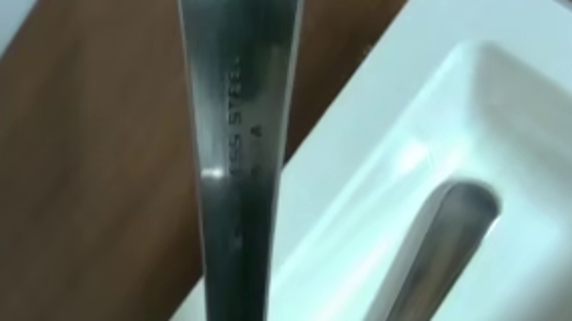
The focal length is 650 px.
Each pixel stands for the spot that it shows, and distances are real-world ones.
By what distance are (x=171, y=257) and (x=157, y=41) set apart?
0.091 meters

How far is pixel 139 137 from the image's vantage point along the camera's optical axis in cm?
27.5

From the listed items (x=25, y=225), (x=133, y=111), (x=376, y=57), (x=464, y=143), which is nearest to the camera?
(x=376, y=57)

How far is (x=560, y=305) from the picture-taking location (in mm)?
204

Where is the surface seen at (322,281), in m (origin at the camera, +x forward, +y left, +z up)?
(0.222, -0.012, -0.042)

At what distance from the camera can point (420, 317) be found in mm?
219

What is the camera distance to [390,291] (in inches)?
8.79

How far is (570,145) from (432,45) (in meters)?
0.046

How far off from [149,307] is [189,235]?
37mm

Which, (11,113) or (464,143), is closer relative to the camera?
(464,143)

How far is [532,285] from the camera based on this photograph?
20.8cm

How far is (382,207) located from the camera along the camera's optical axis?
215mm

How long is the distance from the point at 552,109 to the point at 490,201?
0.046m

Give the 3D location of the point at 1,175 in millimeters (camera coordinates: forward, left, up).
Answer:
(306, 139, -7)

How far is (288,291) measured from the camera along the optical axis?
21.0cm

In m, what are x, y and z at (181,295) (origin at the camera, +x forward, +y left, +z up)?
(0.262, 0.043, -0.056)

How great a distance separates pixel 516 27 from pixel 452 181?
62 millimetres

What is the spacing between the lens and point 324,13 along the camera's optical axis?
244mm

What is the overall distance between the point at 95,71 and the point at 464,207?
0.552 ft

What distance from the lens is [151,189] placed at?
0.888ft

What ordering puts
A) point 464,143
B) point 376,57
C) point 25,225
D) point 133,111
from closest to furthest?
point 376,57, point 464,143, point 133,111, point 25,225

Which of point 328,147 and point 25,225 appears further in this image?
point 25,225
